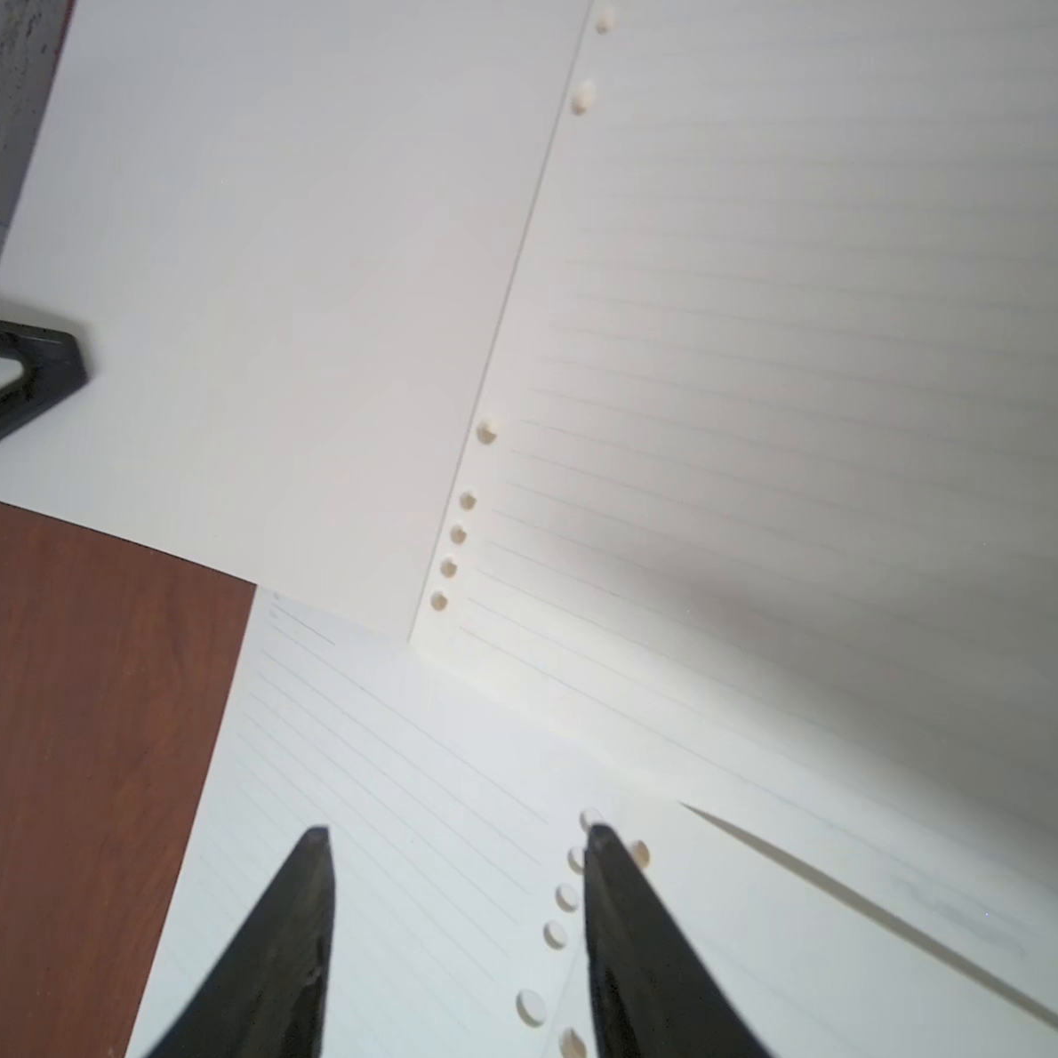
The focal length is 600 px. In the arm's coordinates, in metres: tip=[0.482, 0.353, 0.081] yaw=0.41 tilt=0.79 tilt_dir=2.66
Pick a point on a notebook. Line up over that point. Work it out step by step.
Notebook: pixel (452, 797)
Spot straight below the gripper: (609, 780)
Error right in the image ≈ -0.046 m
Error up in the image ≈ -0.011 m
Image right, in the arm's axes = (cos(yaw), sin(yaw)) = (cos(0.41), sin(0.41)) = (0.917, 0.399)
Image up, in the arm's axes = (-sin(yaw), cos(yaw)) = (-0.399, 0.917)
Move = error right × image right + error up × image up = -0.046 × (0.917, 0.399) + (-0.011) × (-0.399, 0.917) = (-0.038, -0.028) m
Target = tip + move = (0.482, 0.353) + (-0.038, -0.028) = (0.444, 0.325) m
Distance to move = √((-0.038)² + (-0.028)²) = 0.047 m
Lined up to begin with (within 0.02 m)? 0.047 ≥ 0.02, so no
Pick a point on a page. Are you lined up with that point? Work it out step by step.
Page: pixel (903, 435)
Spot straight below the gripper: (609, 780)
Error right in the image ≈ 0.063 m
Error up in the image ≈ 0.071 m
Image right, in the arm's axes = (cos(yaw), sin(yaw)) = (cos(0.41), sin(0.41)) = (0.917, 0.399)
Image up, in the arm's axes = (-sin(yaw), cos(yaw)) = (-0.399, 0.917)
Move = error right × image right + error up × image up = 0.063 × (0.917, 0.399) + 0.071 × (-0.399, 0.917) = (0.029, 0.090) m
Target = tip + move = (0.482, 0.353) + (0.029, 0.090) = (0.511, 0.443) m
Distance to move = √(0.029² + 0.090²) = 0.095 m
Lined up (within 0.02 m)? 0.095 ≥ 0.02, so no
